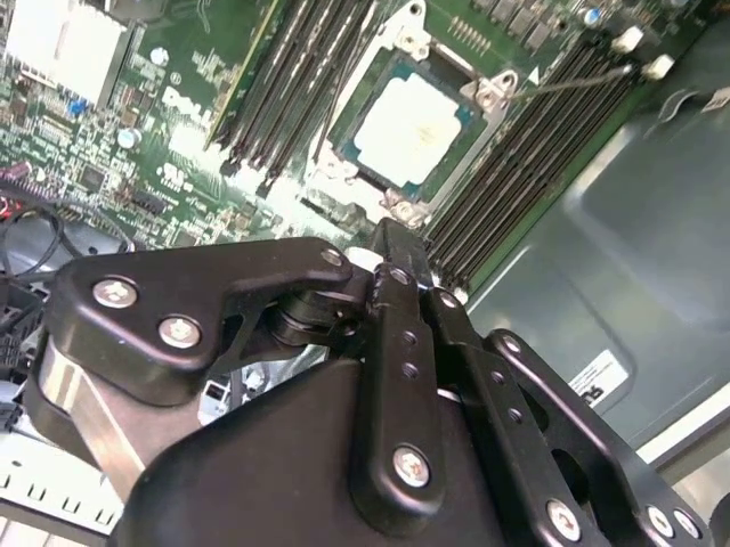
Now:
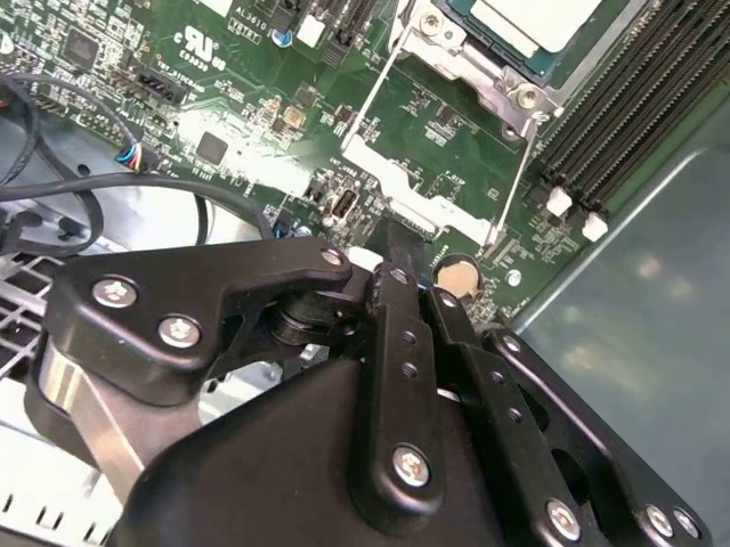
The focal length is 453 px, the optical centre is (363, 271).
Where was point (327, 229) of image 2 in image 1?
hidden
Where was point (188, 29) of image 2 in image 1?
[166, 165]
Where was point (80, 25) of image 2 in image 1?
[92, 163]
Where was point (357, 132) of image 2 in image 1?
[287, 231]
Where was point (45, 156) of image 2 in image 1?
[65, 247]
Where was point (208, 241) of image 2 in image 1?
hidden
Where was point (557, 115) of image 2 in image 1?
[427, 221]
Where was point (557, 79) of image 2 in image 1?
[425, 197]
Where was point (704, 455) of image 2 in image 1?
hidden
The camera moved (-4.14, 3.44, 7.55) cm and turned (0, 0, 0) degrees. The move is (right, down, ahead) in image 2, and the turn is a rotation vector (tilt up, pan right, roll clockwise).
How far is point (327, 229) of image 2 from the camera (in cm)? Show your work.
In image 1: hidden, so can't triangulate
Depth by eye: about 20.8 cm
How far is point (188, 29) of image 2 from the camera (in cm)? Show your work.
In image 1: (166, 165)
Lens distortion: small
With the camera's turn undone = (166, 165) rotated by (0, 0, 0) degrees = (166, 165)
Shift in y = 165 - 29 = 136 px
Pixels from centre = 165 - 271 = -106 px
Depth = (focal length * move down - pixels from centre * move ahead) / shift = (453 * 3.44 - (-106) * 7.55) / 136 = (1558.32 - (-800.3)) / 136 = 2358.62 / 136 = 17.3 cm
